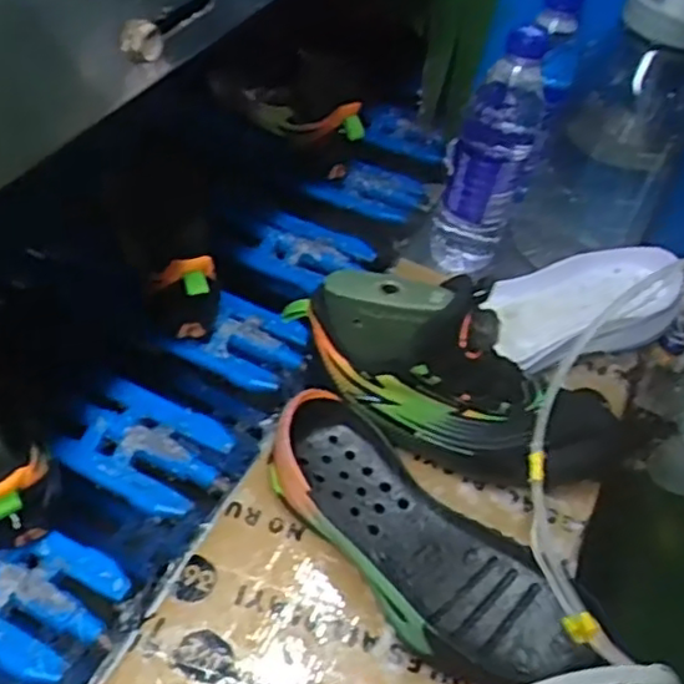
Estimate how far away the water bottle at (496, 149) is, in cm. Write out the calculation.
Opposite edges: (538, 26), (444, 271)
True span ≈ 23.2 cm
Span in the image = √((538 − 444)² + (271 − 26)²) = 262 px
Focal length ≈ 780 px
Distance = focal length × true span ÷ span in the image = 780 × 23.2 ÷ 262 = 69.1 cm
